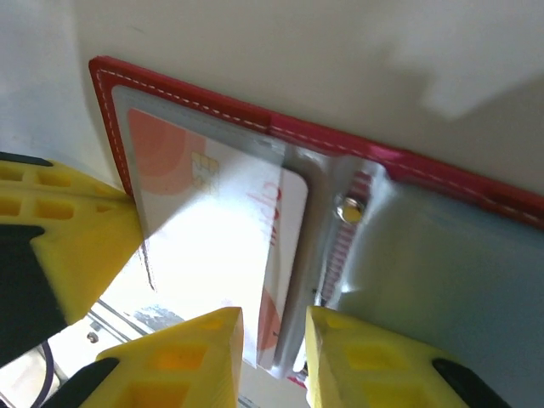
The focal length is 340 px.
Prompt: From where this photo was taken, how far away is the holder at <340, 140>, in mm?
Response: around 65 millimetres

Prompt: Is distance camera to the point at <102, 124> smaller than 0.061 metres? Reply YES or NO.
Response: NO

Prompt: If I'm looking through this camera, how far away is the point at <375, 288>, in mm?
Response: around 72 millimetres

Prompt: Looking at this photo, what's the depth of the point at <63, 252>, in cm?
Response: around 9.0 centimetres

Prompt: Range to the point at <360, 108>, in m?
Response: around 0.062 metres

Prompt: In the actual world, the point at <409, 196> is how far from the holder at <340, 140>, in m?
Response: around 0.017 metres

